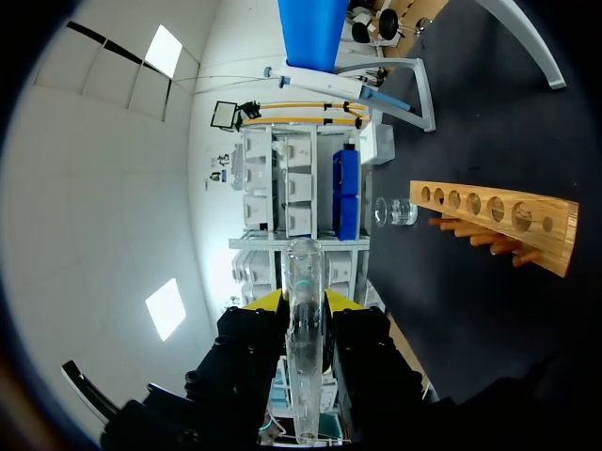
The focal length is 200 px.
Query: Distance, the surface at (162, 175) to the surface at (180, 242)? A rough figure will do.
Result: From the surface at (162, 175) to the surface at (180, 242) it is 0.9 m.
Query: Work out how far the surface at (162, 175) is from the camera's viewpoint. A rough figure will do.
Result: Measured from the camera, the surface at (162, 175) is 1.8 m away.
Query: Quick one: depth of the surface at (180, 242)? A rough figure will do.
Result: The range from the camera to the surface at (180, 242) is 2.2 m.
Query: Find the depth of the surface at (388, 201). A rough figure will do.
Result: From the lens, the surface at (388, 201) is about 0.4 m away.
